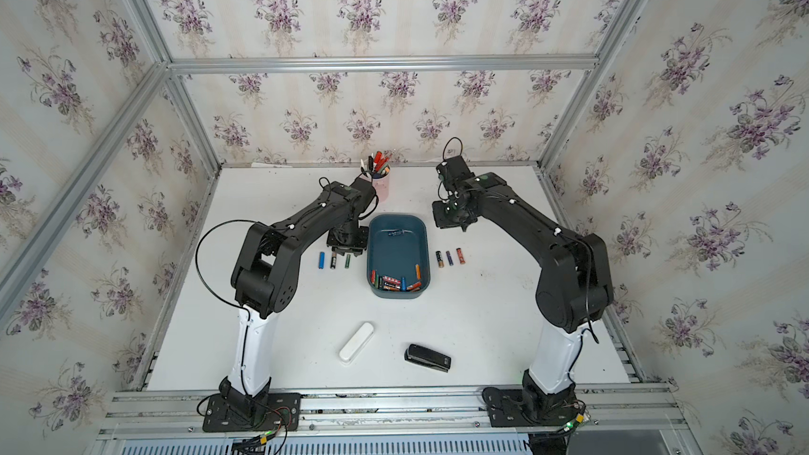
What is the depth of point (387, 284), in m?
0.932
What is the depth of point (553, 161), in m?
1.233
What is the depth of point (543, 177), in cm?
127.5
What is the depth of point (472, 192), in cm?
66.6
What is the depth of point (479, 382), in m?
0.789
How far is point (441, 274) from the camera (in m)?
0.962
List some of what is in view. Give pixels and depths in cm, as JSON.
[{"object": "white rectangular case", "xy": [349, 351], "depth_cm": 79.6}, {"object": "pens in cup", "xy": [377, 167], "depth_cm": 108.6}, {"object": "black stapler", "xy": [414, 353], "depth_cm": 79.1}]
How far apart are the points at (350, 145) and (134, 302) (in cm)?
76.5
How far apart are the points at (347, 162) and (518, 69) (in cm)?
62.3
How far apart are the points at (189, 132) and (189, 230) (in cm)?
31.2
